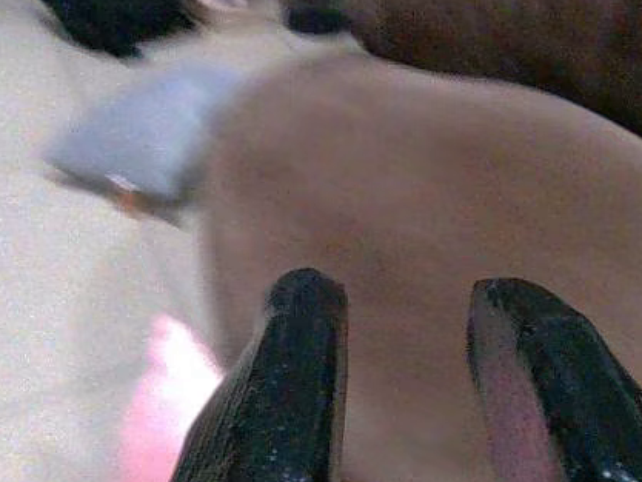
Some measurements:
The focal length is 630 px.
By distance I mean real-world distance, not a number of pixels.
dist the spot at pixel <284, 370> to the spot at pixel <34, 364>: 86.7cm
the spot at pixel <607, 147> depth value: 60.9cm
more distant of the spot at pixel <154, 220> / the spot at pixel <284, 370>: the spot at pixel <154, 220>
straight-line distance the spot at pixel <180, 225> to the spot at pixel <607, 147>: 68.3cm
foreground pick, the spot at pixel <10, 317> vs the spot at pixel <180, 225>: the spot at pixel <10, 317>
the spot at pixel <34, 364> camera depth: 83.8cm
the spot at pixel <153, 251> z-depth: 99.4cm
